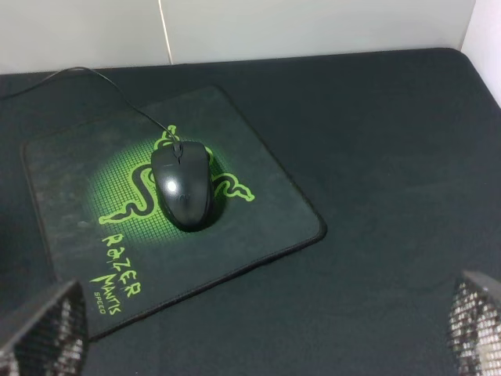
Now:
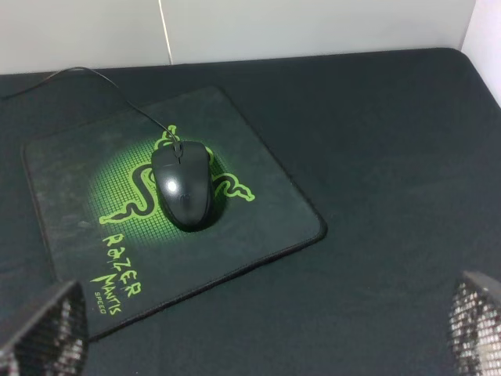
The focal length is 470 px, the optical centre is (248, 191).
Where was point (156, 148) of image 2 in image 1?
[155, 148]
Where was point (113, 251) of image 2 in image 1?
[112, 251]
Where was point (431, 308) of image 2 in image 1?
[432, 308]
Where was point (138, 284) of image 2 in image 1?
[137, 284]
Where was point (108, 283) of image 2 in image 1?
[108, 283]
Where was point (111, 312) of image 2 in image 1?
[111, 312]
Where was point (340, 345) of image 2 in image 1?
[340, 345]
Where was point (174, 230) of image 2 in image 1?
[173, 230]
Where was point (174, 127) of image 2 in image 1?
[173, 127]
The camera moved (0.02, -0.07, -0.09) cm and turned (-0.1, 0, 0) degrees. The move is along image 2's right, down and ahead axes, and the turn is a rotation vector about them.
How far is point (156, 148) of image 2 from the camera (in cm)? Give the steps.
In image 1: (155, 148)
Lens distortion: small
Corrected for the turn = (155, 148) rotated by (0.1, 0, 0) degrees = (155, 147)
Disparity in x = 155 − 156 = -1 px, too small to triangulate
Estimated depth ≈ 52.5 cm
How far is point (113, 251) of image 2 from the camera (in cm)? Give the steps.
In image 1: (112, 251)
Lens distortion: small
Corrected for the turn = (112, 251) rotated by (0.1, 0, 0) degrees = (112, 250)
Disparity in x = 112 − 113 = -1 px, too small to triangulate
Estimated depth ≈ 43.3 cm
